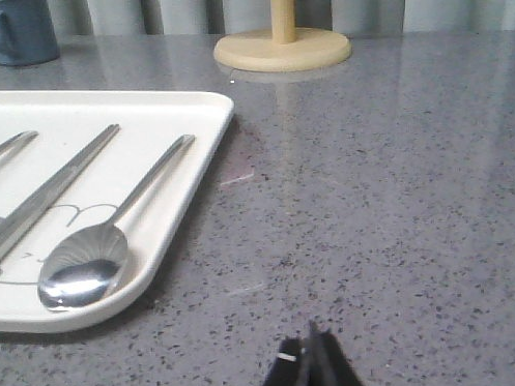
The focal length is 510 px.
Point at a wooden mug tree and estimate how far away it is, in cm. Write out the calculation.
Location: (282, 49)
Opposite edges: (228, 36), (343, 36)
Size in pixels = 343 - 228 = 115 px
Real size ≈ 13.0 cm
Depth = focal length × real size / size in pixels = 510 × 13.0 / 115 = 57.7 cm
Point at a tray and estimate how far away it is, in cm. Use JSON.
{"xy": [68, 118], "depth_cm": 39.8}
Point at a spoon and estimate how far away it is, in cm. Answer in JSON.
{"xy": [82, 269], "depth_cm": 22.2}
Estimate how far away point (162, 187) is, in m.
0.30
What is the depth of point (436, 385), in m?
0.18
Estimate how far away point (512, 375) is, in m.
0.18
